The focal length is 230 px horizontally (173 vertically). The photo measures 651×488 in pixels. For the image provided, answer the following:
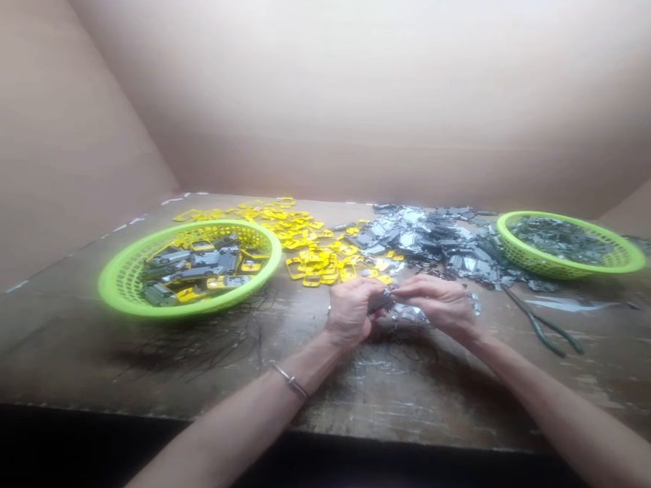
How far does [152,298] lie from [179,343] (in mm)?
87

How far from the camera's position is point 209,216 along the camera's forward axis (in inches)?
23.16

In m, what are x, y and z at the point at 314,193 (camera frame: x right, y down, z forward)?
(-0.029, -0.190, 0.669)

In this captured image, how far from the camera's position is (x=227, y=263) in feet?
1.23

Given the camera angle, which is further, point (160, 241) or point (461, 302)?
point (160, 241)

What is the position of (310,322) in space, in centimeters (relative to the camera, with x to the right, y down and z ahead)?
(-1.9, 15.1, 34.2)

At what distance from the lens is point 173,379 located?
0.29m

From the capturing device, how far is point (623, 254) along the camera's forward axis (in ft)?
1.17

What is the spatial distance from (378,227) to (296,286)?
9.37 inches

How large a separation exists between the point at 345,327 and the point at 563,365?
0.30 m

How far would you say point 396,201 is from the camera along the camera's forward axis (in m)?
0.64

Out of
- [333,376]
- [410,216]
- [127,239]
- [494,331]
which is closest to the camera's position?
[333,376]

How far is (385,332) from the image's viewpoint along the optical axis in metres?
0.32

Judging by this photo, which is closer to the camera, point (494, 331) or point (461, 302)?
point (461, 302)

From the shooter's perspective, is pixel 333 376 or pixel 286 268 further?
pixel 286 268

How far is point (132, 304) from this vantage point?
11.94 inches

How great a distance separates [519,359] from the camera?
0.709 ft

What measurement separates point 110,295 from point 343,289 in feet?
0.93

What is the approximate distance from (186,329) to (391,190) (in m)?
0.58

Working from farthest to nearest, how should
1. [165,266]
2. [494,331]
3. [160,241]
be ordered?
[160,241] > [165,266] > [494,331]

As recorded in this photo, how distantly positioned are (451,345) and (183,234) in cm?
47.9

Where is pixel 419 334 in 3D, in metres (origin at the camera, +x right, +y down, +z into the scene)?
(0.133, 0.169, 0.314)

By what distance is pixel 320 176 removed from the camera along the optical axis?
63.0 cm
